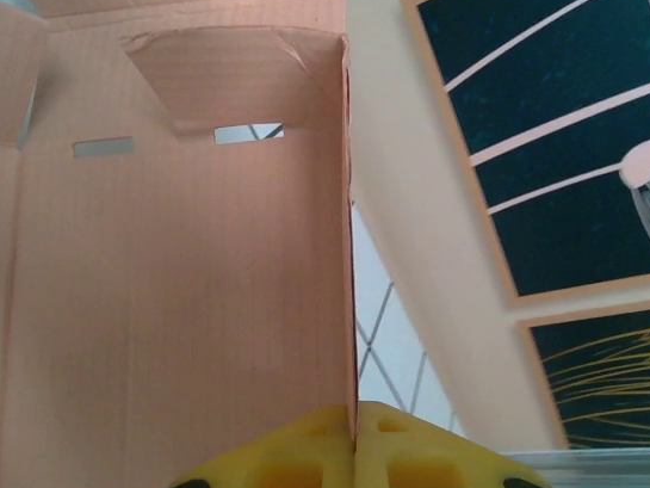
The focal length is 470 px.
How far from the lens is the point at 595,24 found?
1.169 feet

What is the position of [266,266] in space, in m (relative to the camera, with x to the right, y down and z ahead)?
(-0.015, 0.006, 0.124)

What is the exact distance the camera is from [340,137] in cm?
12.3

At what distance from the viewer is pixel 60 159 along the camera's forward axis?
13.9 cm

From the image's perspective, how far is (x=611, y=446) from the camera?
0.57 meters

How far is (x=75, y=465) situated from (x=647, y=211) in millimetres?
469

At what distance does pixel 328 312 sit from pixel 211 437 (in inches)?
1.72

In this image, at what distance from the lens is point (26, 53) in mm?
139

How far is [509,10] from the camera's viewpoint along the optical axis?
370mm

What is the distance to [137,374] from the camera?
12.6 cm

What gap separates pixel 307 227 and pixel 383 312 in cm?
35.5

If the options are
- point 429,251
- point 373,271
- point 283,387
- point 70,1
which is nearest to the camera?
point 283,387

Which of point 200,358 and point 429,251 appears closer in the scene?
point 200,358

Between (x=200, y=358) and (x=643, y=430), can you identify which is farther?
(x=643, y=430)

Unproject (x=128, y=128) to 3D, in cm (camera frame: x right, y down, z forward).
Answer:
(-5.6, -3.3, 13.7)

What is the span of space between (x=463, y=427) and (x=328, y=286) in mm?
555

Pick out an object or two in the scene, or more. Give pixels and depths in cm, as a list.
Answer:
- pink paper box (163, 298): 12.8 cm

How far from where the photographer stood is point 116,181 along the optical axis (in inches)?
5.33
